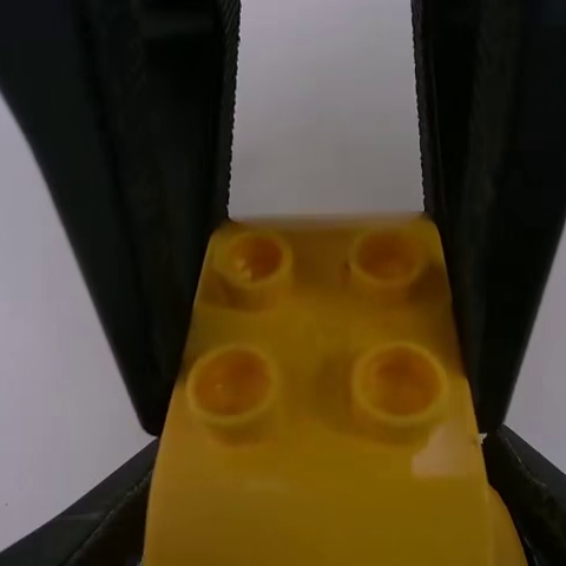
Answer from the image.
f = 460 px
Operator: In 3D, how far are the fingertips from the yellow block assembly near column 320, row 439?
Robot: around 4.7 cm
